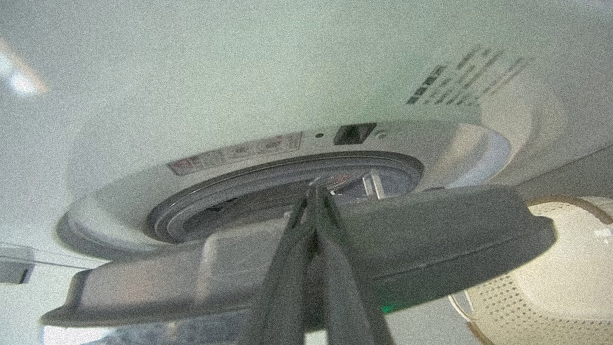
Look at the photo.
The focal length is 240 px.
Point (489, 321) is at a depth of 42 centimetres.
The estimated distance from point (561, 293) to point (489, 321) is 13 centimetres.
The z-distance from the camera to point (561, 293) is 36 centimetres.
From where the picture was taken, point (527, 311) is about 40 centimetres away.
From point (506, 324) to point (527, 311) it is 4 centimetres.
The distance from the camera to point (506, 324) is 41 centimetres.
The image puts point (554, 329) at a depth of 36 centimetres.
